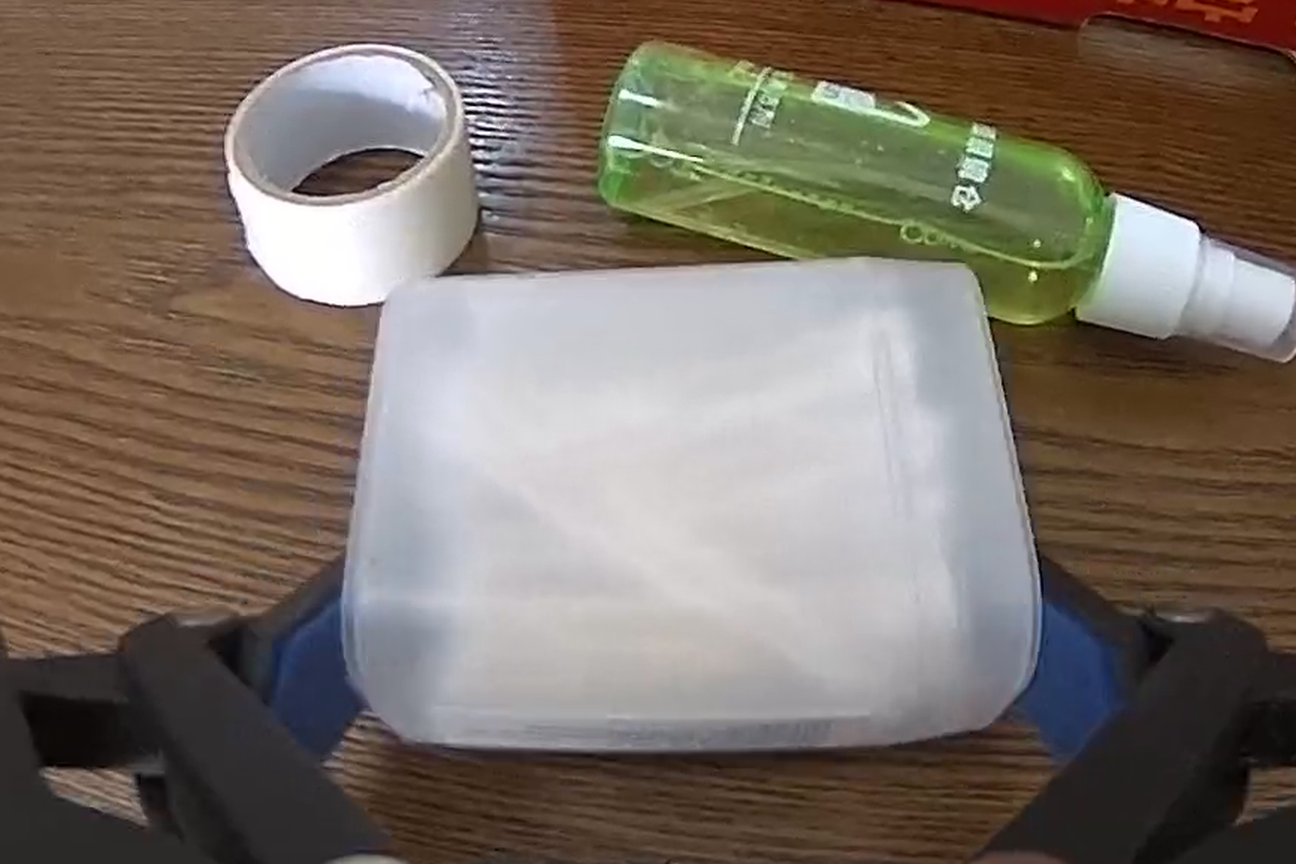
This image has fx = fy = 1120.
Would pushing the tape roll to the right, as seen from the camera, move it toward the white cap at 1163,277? yes
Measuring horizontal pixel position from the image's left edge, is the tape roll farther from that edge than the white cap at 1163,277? no
